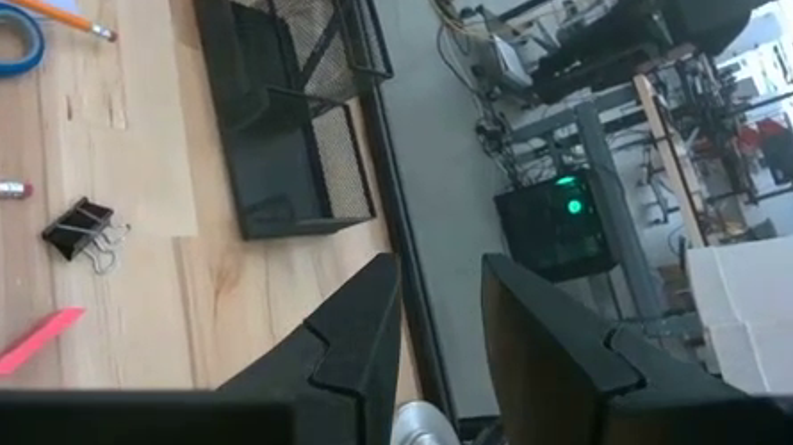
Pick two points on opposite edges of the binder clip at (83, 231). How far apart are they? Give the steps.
Physical size ≈ 3.7 cm
Endpoints: (56, 219), (116, 246)
Size in pixels = √((116 − 56)² + (246 − 219)²) = 66 px
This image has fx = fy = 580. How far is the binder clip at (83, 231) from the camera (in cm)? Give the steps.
Distance = focal length × physical size ÷ size in pixels = 580 × 3.7 ÷ 66 = 32.5 cm
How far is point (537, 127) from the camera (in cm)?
323.6
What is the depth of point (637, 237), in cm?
280.3
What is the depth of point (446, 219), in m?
2.503
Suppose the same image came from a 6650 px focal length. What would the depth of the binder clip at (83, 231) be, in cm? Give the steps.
Distance = focal length × physical size ÷ size in pixels = 6650 × 3.7 ÷ 66 = 372.8 cm
